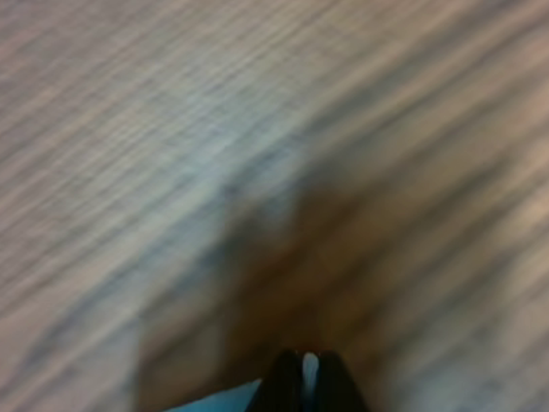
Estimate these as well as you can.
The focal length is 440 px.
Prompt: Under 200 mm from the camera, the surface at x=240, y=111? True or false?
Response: True

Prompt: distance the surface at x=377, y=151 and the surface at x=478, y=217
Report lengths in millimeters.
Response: 27

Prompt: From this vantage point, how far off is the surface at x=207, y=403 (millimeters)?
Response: 98

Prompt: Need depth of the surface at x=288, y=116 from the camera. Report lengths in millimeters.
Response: 99

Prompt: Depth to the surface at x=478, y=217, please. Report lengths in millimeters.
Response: 95

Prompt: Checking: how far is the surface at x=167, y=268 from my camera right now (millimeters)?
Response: 100

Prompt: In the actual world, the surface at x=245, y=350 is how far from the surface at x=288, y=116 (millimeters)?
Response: 54

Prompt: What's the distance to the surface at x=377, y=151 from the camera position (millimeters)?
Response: 97

